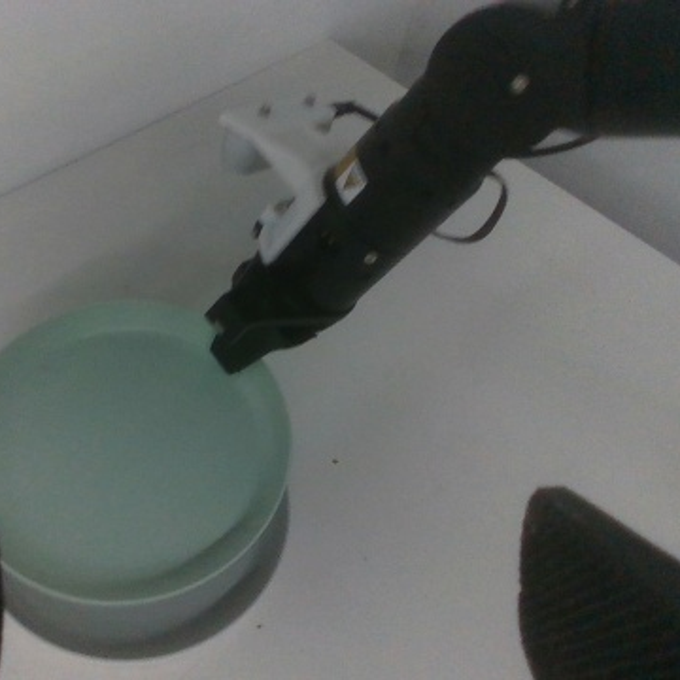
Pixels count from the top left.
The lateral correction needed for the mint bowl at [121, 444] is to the left.
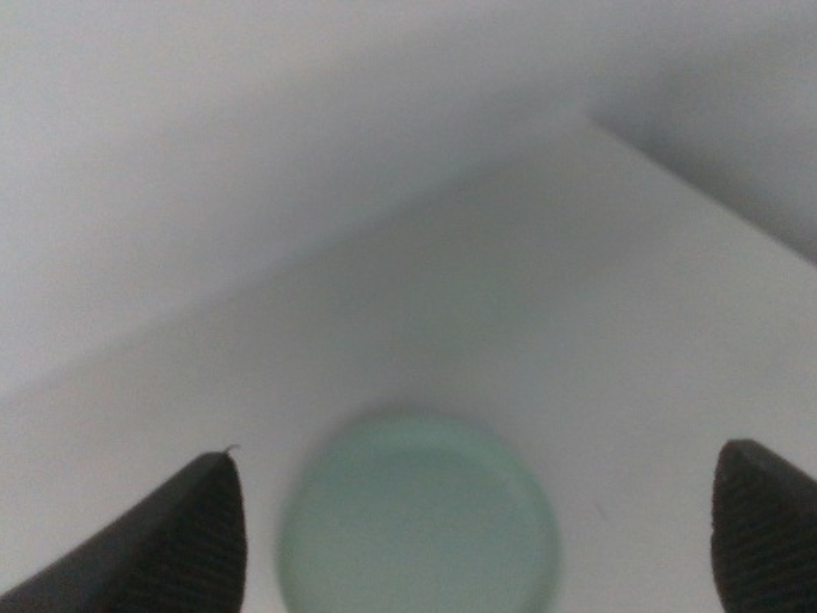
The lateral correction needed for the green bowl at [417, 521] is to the left.
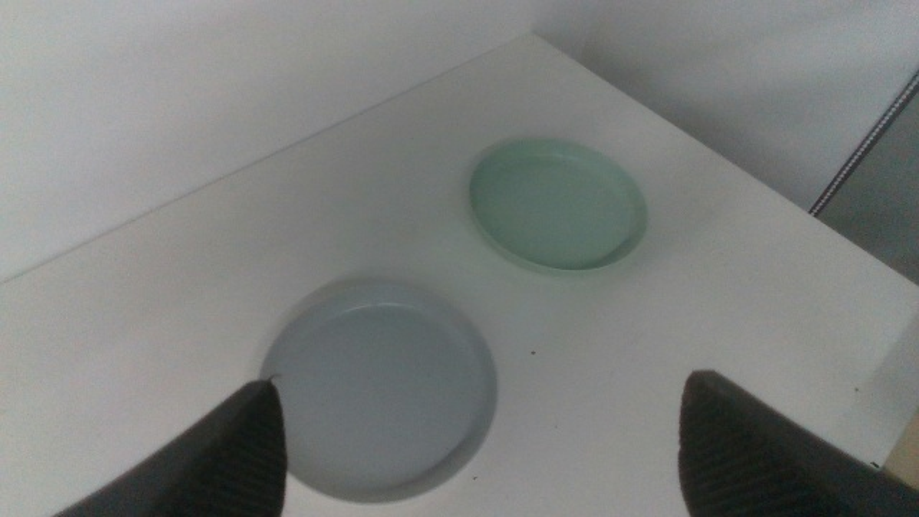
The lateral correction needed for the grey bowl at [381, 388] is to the left.
